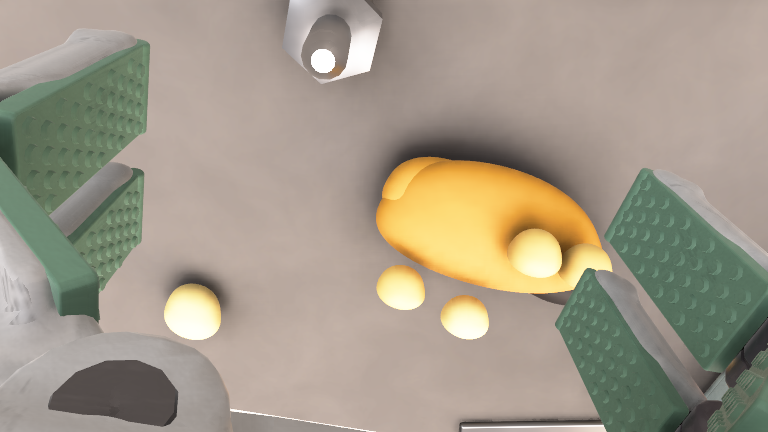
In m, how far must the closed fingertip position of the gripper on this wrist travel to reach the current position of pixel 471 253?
0.126

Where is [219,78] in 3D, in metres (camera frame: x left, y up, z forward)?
(0.076, 0.064, 0.245)

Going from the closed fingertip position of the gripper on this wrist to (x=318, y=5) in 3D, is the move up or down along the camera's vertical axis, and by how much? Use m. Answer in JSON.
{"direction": "up", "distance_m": 0.078}

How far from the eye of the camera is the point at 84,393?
37 millimetres

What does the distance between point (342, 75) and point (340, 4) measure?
28 millimetres

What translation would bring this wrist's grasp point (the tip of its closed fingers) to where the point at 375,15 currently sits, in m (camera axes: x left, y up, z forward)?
(0.003, 0.076, 0.078)

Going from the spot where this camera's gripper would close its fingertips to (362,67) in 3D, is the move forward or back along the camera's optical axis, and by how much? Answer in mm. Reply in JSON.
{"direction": "forward", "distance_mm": 88}

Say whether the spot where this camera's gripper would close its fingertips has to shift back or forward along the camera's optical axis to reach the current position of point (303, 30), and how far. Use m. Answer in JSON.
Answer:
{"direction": "forward", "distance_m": 0.078}

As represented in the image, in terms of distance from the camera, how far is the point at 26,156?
0.074 meters

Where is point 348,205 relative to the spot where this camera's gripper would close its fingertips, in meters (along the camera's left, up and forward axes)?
(0.019, 0.003, 0.152)

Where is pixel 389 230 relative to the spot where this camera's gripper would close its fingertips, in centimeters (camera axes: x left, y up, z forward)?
(-0.3, -1.0, 12.6)

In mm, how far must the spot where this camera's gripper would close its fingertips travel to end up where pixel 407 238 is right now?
123

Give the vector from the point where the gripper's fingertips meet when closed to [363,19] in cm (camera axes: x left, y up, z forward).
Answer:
(0.8, 7.4, 7.7)

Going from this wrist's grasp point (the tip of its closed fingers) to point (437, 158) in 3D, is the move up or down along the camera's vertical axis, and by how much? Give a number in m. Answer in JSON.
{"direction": "up", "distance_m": 0.024}

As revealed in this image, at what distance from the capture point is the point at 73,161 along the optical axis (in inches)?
3.46

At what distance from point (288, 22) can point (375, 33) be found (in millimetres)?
34

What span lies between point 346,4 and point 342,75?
0.092 ft

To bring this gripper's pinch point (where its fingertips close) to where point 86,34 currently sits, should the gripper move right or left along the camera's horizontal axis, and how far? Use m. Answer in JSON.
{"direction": "left", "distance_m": 0.056}

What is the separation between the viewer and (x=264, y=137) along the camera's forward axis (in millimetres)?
261

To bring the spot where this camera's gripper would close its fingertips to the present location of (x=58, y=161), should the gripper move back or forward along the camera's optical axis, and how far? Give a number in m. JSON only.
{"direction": "back", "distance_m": 0.046}
